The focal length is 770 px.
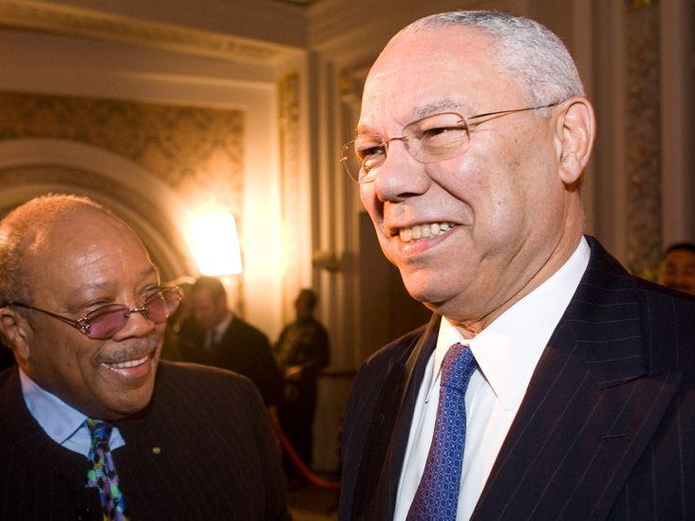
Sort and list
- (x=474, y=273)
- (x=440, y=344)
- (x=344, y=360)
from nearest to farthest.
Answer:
(x=474, y=273) < (x=440, y=344) < (x=344, y=360)

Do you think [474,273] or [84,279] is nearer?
[474,273]

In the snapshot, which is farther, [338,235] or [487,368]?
[338,235]

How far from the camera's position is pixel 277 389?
5.23 meters

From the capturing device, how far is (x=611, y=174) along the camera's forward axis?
4821mm

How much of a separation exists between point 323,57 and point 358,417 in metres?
6.23

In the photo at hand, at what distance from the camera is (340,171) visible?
23.4ft

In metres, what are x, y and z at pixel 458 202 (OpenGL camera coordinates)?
(0.16, 0.08, -1.13)

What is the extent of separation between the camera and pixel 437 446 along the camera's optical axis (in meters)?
1.18

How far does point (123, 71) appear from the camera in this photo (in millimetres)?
7226

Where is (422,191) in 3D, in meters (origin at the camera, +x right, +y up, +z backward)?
(0.11, 0.10, -1.15)

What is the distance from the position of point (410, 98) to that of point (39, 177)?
6427 mm

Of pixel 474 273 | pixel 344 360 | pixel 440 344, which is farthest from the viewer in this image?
pixel 344 360

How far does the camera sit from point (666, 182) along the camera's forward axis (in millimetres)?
4558

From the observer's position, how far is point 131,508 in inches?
64.0

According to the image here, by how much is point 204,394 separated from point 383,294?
4.85m

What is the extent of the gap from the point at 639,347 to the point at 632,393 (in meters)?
0.08

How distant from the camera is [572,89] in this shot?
118 centimetres

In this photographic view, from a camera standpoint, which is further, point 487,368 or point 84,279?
point 84,279

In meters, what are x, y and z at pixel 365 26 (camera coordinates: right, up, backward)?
(0.15, 2.03, -6.65)

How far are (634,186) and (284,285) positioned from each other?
12.7 ft

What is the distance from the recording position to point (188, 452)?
5.81 feet

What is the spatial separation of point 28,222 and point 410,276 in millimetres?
908
